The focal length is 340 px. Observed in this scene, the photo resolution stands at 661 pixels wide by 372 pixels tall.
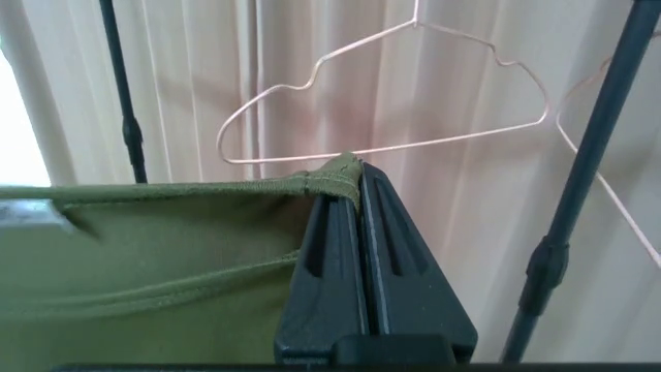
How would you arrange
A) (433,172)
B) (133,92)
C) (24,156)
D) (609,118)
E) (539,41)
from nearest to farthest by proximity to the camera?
1. (609,118)
2. (539,41)
3. (433,172)
4. (133,92)
5. (24,156)

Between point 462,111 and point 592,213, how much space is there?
0.936 ft

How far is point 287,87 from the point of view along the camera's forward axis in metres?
0.692

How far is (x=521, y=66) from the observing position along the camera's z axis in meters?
0.526

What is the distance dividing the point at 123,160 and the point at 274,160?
58.0 centimetres

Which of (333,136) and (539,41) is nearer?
(539,41)

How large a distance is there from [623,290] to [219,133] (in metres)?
0.891

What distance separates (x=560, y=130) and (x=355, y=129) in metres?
0.353

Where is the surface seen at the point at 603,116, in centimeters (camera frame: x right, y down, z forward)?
(23.6, -6.1, 28.7)

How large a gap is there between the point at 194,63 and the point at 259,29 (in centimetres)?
19.7

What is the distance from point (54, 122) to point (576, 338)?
1559 millimetres

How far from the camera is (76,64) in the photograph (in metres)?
0.924

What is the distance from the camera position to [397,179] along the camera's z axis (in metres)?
0.702

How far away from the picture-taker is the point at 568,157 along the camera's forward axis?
1.834ft

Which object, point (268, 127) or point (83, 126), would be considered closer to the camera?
point (268, 127)

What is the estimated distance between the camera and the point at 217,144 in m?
0.836

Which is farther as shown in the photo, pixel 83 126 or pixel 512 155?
pixel 83 126

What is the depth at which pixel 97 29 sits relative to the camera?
0.841 m

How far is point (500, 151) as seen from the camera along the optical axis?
1.957 ft

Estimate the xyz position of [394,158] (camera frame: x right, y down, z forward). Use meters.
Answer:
(0.130, -0.058, 0.682)

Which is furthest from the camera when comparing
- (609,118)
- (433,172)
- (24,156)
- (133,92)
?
(24,156)

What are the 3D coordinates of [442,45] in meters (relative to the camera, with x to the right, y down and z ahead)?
(0.188, -0.237, 0.559)

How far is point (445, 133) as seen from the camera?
0.621 m
